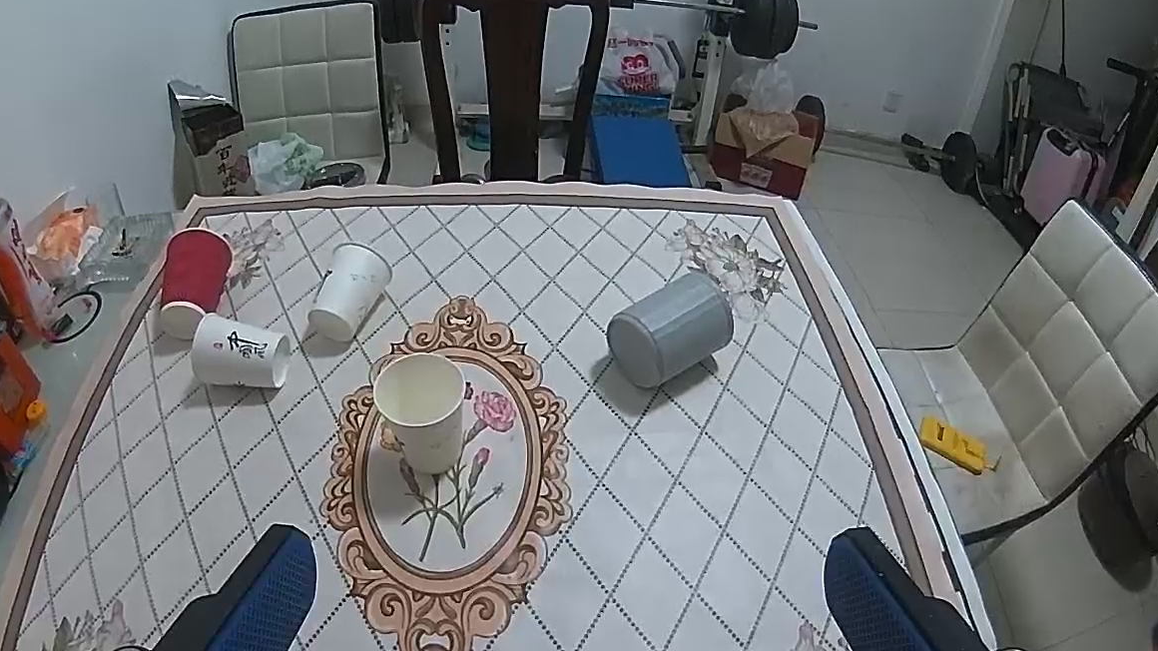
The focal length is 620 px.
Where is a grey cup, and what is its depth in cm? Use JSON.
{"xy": [671, 328], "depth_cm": 55.1}
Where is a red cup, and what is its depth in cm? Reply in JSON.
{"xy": [195, 272], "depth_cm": 58.8}
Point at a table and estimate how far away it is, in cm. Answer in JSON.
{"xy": [624, 626], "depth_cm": 43.1}
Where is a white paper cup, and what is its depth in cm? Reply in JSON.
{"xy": [421, 411], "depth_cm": 46.3}
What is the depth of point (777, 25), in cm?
180.1
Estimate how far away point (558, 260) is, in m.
0.722
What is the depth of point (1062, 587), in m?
1.099
